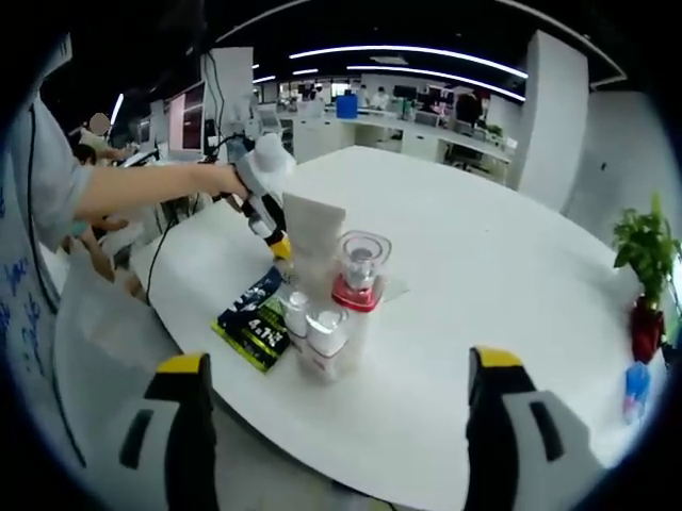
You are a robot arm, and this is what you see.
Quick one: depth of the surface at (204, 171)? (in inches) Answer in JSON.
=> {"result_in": 9.9}
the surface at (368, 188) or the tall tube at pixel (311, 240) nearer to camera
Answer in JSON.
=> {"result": "tall tube at pixel (311, 240)"}
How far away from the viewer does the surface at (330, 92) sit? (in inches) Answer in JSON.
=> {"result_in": 170.7}
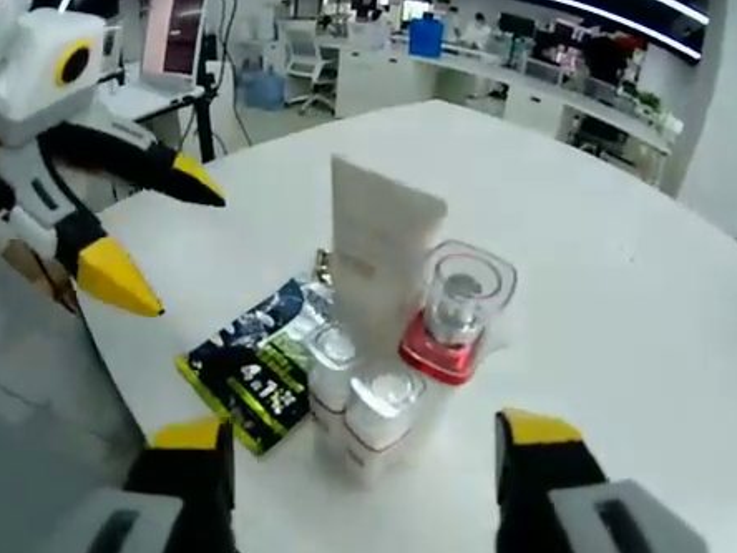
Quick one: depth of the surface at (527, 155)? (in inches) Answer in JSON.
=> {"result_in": 29.2}
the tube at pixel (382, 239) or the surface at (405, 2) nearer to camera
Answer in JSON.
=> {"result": "tube at pixel (382, 239)"}
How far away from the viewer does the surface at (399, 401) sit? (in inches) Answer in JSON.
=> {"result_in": 5.5}
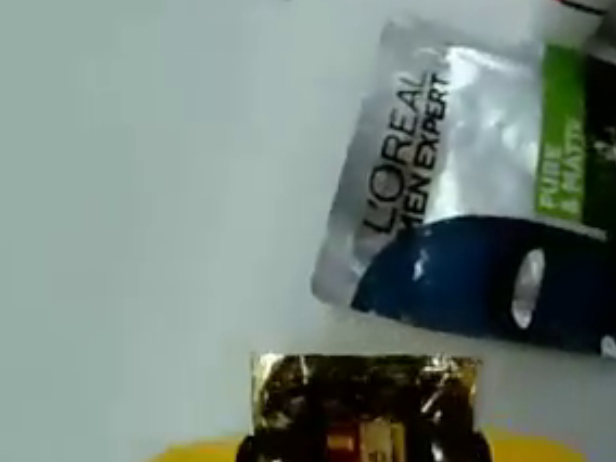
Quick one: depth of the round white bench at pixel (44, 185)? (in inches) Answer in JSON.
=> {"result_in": 6.7}
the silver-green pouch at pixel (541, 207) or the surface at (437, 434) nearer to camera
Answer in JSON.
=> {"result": "surface at (437, 434)"}
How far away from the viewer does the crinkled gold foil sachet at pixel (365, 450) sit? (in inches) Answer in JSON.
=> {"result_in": 4.4}
